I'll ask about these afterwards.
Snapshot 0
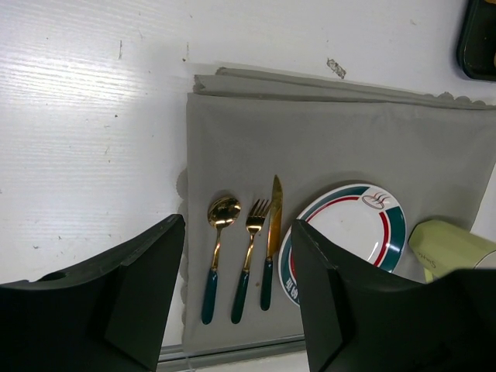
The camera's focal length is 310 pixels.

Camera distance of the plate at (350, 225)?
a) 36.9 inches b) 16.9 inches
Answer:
b
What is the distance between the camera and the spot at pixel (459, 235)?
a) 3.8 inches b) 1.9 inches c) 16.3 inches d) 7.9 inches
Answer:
c
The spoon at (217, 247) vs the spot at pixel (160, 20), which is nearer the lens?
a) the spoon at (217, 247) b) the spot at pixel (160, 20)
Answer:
b
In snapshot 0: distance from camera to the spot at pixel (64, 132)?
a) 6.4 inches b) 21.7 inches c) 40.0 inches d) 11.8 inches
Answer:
d
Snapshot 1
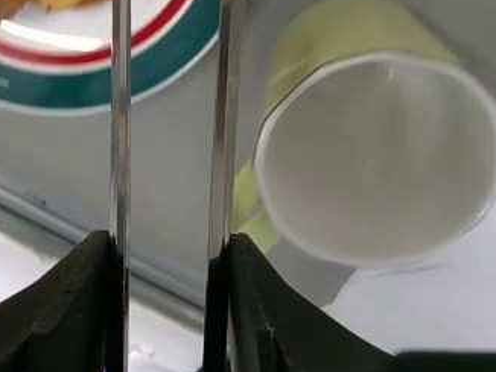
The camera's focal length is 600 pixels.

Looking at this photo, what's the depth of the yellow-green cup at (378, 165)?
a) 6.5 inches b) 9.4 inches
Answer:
b
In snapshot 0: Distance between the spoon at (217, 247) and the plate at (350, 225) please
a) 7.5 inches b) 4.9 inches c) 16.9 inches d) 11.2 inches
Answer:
a
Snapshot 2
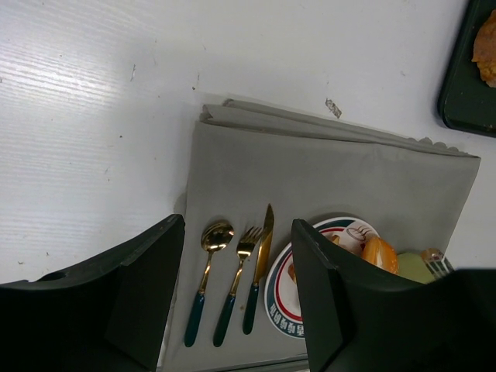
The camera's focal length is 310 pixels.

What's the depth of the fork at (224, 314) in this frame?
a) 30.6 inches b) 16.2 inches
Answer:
b
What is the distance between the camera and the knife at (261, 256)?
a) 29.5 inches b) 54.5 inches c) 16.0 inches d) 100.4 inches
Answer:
c
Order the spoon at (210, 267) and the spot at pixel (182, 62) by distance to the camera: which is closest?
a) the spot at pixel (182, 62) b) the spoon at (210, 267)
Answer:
a
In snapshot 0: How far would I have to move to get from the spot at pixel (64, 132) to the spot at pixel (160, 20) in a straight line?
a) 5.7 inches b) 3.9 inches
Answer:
a
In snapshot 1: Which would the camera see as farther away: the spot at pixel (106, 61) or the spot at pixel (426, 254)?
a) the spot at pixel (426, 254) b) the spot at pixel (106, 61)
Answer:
b
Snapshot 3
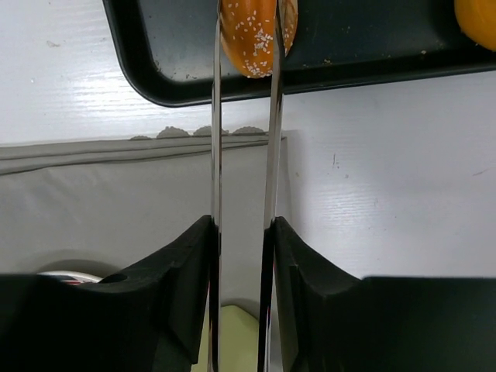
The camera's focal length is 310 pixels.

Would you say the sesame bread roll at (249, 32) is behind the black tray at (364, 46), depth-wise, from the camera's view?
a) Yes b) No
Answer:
b
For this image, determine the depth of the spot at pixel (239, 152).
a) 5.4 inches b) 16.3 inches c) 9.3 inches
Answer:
c
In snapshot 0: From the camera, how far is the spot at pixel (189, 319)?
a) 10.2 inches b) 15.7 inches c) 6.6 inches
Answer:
b
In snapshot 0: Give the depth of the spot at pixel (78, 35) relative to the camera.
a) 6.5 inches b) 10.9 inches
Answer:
b
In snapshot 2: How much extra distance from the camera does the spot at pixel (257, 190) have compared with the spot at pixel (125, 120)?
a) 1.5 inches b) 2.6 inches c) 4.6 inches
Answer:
b
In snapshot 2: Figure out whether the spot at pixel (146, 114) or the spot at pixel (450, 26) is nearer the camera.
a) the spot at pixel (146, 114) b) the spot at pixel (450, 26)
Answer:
a
